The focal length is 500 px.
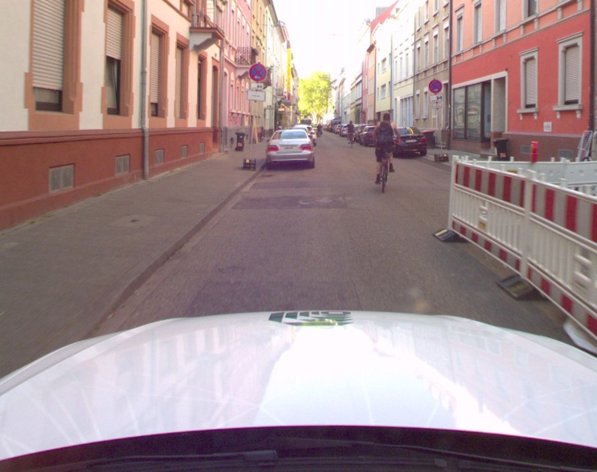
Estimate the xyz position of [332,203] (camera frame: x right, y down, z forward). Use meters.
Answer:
(0.63, -0.63, 9.61)

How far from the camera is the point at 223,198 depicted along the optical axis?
9821 millimetres

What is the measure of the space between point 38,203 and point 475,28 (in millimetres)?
21832

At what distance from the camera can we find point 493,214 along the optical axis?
18.2 feet

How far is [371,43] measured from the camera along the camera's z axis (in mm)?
62829

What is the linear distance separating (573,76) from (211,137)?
42.5 ft

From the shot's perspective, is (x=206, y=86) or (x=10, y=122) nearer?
(x=10, y=122)

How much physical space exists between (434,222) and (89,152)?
238 inches

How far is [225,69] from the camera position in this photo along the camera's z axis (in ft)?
70.8

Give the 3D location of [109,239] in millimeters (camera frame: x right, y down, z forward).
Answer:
(-2310, 9, 6317)

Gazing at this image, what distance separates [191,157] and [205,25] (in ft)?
17.1

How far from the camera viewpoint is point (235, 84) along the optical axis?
2504 cm

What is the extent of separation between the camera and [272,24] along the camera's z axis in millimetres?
48288

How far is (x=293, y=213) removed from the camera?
28.6 feet

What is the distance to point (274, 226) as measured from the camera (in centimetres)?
766

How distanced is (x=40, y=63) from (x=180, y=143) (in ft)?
25.1

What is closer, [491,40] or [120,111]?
[120,111]

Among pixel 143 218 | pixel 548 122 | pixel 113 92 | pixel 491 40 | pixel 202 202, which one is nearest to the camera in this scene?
pixel 143 218

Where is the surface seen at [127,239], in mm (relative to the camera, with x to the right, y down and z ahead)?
(-2137, 19, 6418)

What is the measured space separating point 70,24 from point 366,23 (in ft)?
232

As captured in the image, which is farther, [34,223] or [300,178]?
[300,178]

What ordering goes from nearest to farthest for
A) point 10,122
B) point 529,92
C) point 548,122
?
point 10,122, point 548,122, point 529,92

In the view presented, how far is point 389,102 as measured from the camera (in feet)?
157
